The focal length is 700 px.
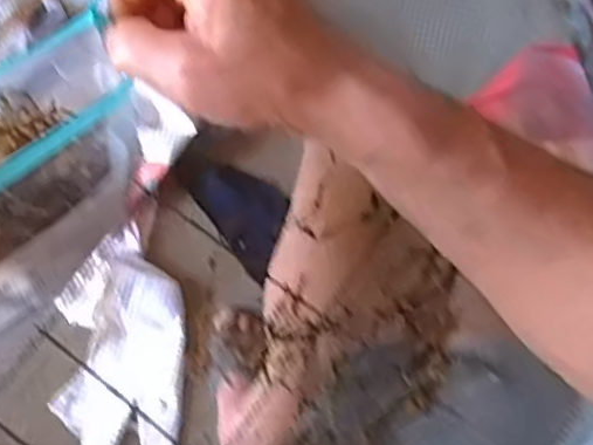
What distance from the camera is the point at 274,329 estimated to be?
1.512ft

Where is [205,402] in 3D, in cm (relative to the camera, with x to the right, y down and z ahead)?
(-11.2, 21.7, 84.8)

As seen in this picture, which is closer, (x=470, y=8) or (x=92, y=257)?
(x=470, y=8)

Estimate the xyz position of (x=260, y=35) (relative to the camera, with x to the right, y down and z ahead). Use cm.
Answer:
(-1.5, -7.6, 27.9)

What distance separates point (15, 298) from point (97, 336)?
0.535 metres

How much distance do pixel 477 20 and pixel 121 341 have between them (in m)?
0.579

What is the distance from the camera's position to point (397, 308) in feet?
1.522

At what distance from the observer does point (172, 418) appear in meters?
0.836

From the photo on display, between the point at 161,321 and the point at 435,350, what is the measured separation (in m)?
0.486

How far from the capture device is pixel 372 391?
453mm

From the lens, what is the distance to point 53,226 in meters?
0.337

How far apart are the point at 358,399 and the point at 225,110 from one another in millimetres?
236

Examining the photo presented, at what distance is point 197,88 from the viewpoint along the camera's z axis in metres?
0.283

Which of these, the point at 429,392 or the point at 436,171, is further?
the point at 429,392

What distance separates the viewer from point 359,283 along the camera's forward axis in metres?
0.472

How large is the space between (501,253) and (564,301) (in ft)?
0.109

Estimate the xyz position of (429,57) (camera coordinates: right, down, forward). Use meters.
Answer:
(0.098, -0.124, 0.535)

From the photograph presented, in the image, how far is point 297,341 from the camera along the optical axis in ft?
1.493

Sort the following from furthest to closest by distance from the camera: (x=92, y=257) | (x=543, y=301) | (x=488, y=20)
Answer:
(x=92, y=257) → (x=488, y=20) → (x=543, y=301)

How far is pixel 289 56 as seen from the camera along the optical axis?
0.919 feet

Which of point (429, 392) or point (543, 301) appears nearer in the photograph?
point (543, 301)

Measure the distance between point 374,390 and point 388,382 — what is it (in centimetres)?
1.0

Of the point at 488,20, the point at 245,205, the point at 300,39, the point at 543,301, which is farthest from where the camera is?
the point at 245,205
